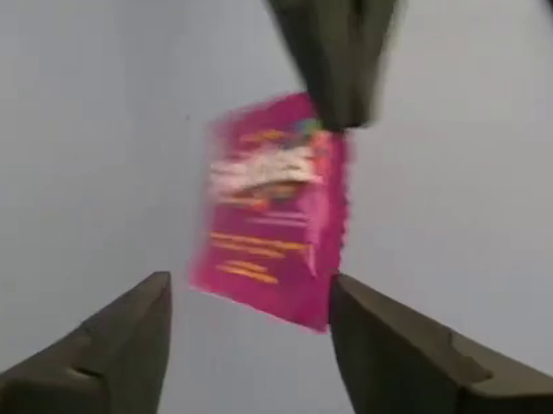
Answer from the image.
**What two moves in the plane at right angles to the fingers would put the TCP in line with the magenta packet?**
Right 0.009 m; up 0.020 m

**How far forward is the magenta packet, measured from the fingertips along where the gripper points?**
~0.023 m

